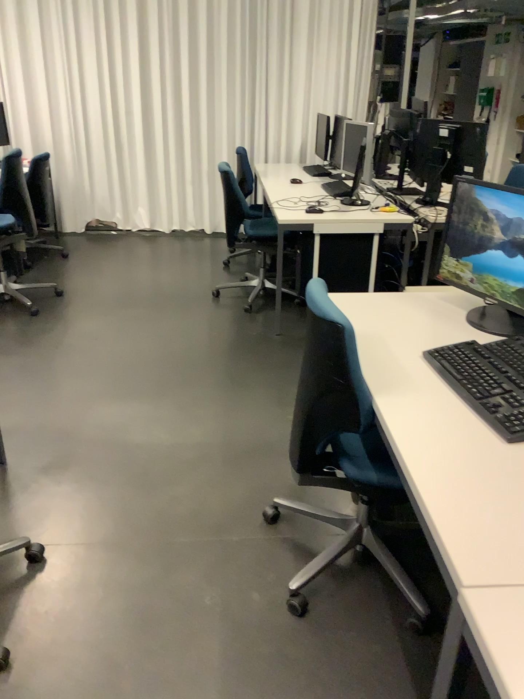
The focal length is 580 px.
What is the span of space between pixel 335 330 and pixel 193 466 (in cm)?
117

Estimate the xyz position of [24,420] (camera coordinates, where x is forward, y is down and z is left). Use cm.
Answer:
(269, 36, 110)

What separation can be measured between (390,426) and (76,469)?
1478 mm

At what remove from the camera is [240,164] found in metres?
4.00

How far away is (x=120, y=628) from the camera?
1688 millimetres

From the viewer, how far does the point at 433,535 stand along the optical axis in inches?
41.7

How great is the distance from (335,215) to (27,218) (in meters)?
2.08

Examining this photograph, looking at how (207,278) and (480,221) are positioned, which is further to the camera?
(207,278)

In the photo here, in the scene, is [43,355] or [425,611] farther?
[43,355]

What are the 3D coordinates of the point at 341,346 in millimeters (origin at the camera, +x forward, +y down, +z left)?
(1478, 13, -204)

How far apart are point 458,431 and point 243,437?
1.40m

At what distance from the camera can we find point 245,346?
3490 millimetres

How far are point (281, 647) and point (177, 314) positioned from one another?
8.53ft

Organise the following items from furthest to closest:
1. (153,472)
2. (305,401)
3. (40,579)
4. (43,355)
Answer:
(43,355)
(153,472)
(40,579)
(305,401)

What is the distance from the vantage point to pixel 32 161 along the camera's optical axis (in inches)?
152

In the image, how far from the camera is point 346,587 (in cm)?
183

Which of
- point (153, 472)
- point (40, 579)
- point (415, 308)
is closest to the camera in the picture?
point (40, 579)

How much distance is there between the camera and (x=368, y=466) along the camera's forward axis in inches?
65.4

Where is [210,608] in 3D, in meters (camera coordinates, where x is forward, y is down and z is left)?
(1.76, 0.81, 0.15)

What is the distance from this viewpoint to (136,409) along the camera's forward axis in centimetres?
280

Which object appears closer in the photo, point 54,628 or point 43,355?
point 54,628

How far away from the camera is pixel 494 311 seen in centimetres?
192

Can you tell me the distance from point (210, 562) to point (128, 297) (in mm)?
2629
